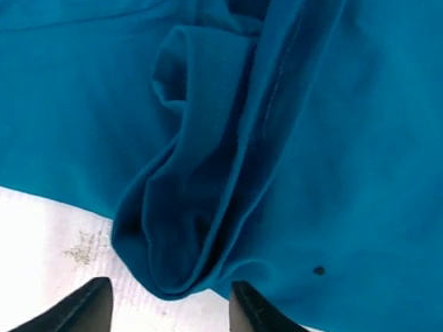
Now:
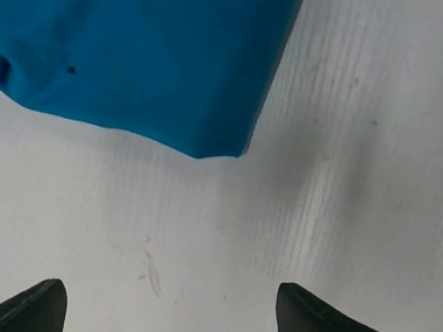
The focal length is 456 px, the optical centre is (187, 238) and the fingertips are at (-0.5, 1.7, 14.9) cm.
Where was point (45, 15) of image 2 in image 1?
[316, 216]
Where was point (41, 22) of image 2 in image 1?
[310, 223]
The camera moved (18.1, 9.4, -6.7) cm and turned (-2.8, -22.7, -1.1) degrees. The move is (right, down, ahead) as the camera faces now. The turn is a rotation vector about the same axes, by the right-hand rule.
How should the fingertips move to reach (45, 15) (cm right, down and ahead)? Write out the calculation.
In image 1: (316, 216)
Lens distortion: small
With the camera's turn undone = (316, 216) rotated by (2.8, 22.7, 1.1) degrees = (552, 191)
Shift in x = 552 − 45 = 507 px
Pixels from centre = 552 − 187 = 365 px
Depth = (focal length × move right − pixels from centre × move ahead) ÷ shift = (456 × 18.1 − 365 × (-6.7)) ÷ 507 = (8253.6 − (-2445.5)) ÷ 507 = 10699.1 ÷ 507 = 21.1 cm
Right of the camera = (x − centre x) × depth ÷ focal length = (45 − 187) × 21.1 ÷ 456 = -6.6 cm
Down from the camera = (y − centre y) × depth ÷ focal length = (15 − 238) × 21.1 ÷ 456 = -10.3 cm
Offset = (right, down, depth) − fingertips = (-6.6, -10.3, 21.1) − (-0.5, 1.7, 14.9) = (-6.1, -12.0, 6.2) cm
Between the fingers? no
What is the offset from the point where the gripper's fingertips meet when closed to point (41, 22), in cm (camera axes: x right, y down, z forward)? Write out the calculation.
In image 1: (310, 223)
Lens distortion: small
With the camera's turn undone = (310, 223) rotated by (2.8, 22.7, 1.1) degrees = (542, 199)
Shift in x = 542 − 41 = 501 px
Pixels from centre = 542 − 187 = 355 px
Depth = (focal length × move right − pixels from centre × move ahead) ÷ shift = (456 × 18.1 − 355 × (-6.7)) ÷ 501 = (8253.6 − (-2378.5)) ÷ 501 = 10632.1 ÷ 501 = 21.2 cm
Right of the camera = (x − centre x) × depth ÷ focal length = (41 − 187) × 21.2 ÷ 456 = -6.8 cm
Down from the camera = (y − centre y) × depth ÷ focal length = (22 − 238) × 21.2 ÷ 456 = -10.0 cm
Offset = (right, down, depth) − fingertips = (-6.8, -10.0, 21.2) − (-0.5, 1.7, 14.9) = (-6.3, -11.7, 6.3) cm
Between the fingers? no
